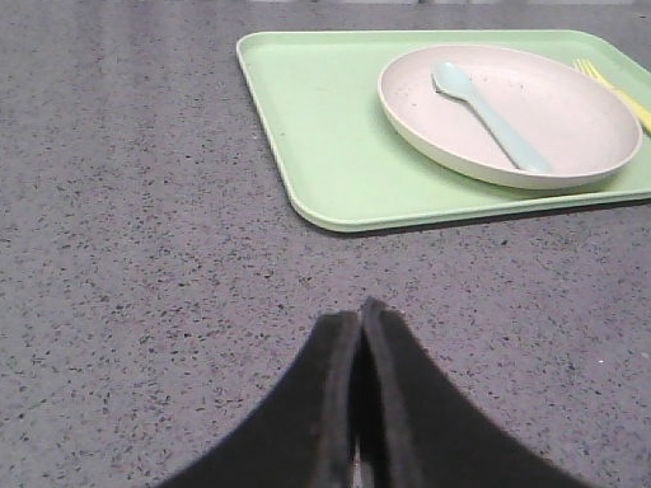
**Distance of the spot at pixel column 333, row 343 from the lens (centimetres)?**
The depth is 10.5 cm.

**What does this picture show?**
It shows a pale green tray on a speckled grey surface, holding a light pink plate with a pale blue spoon on it and a yellow fork beside it.

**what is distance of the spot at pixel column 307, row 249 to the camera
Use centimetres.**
The spot at pixel column 307, row 249 sits about 36.2 cm away.

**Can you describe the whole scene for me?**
A speckled grey surface fills most of the view, with a light green tray toward the top right. On the tray is a pale pink plate with a light blue spoon resting in it, and a yellow fork lies to the right of the plate. The dark, blurry tips of a gripper reach in from the bottom of the picture.

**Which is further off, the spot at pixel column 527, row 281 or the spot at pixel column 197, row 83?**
That's the spot at pixel column 197, row 83.

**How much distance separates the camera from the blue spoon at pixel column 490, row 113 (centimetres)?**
Somewhere near 47.8 cm.

